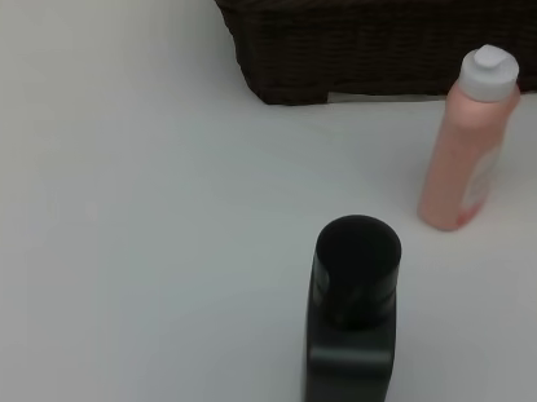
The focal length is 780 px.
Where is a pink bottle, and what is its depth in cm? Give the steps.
Position in the image: (469, 142)
Edges: (439, 129), (499, 148)
Size in the image = √((499 − 439)² + (148 − 129)²) = 63 px
Physical size ≈ 3.3 cm
Distance = focal length × physical size ÷ size in the image = 780 × 3.3 ÷ 63 = 40.9 cm
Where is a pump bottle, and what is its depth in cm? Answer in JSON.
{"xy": [351, 356], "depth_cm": 29.3}
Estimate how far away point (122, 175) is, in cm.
49.8
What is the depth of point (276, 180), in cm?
49.6
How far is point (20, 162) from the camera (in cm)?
50.2
